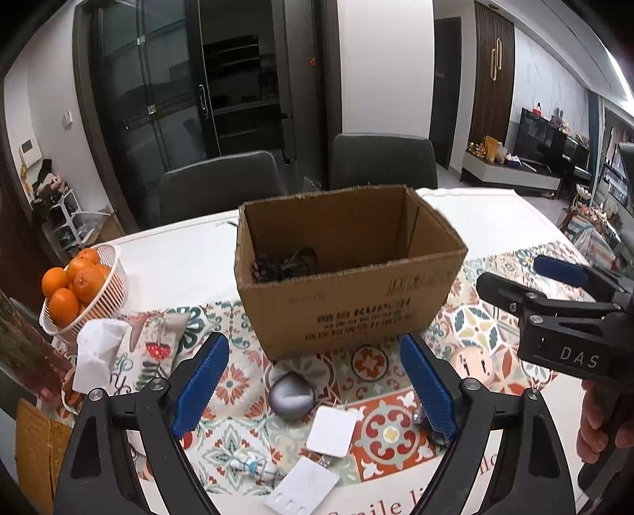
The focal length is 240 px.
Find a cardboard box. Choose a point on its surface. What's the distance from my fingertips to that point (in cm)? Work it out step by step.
Where the fingertips would meet: at (313, 332), depth ≈ 13.1 cm
Cardboard box: at (348, 277), depth ≈ 19.9 cm
Forward = object depth - fingertip depth = 19.9 - 13.1 = 6.8 cm
Right of the fingertips ≈ 2.9 cm
Down from the fingertips ≈ -2.8 cm
Total distance = sqrt(forward^2 + right^2 + down^2) = sqrt(6.8^2 + 2.9^2 + (-2.8)^2) = 7.9 cm
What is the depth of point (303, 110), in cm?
128.0
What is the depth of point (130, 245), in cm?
51.8
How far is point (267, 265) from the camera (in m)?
0.279
